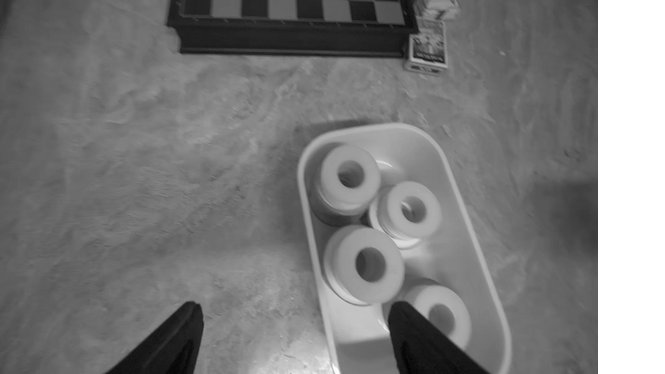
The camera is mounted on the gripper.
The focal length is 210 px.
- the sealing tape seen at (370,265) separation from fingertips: 14.2cm
